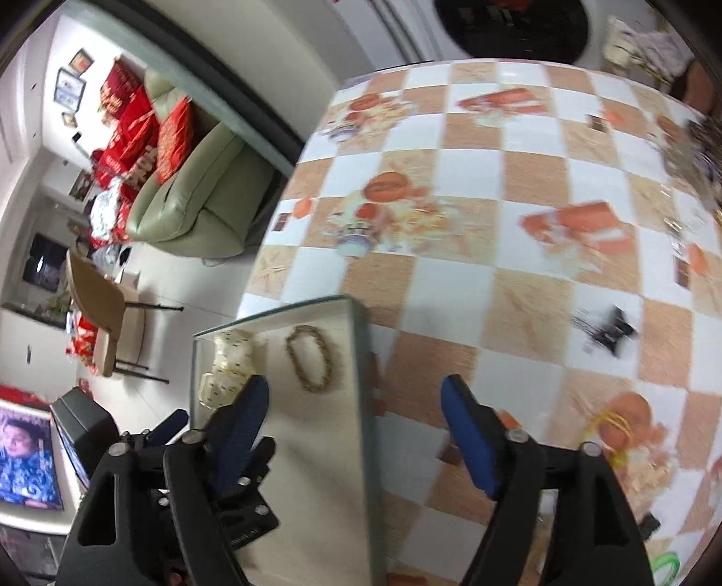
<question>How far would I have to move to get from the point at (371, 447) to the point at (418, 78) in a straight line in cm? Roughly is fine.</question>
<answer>44cm.</answer>
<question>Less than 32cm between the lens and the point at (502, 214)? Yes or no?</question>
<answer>Yes.</answer>
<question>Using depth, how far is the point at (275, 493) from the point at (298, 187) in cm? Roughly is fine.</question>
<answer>35cm.</answer>
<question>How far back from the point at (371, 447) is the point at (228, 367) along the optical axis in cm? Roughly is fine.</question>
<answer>5cm.</answer>
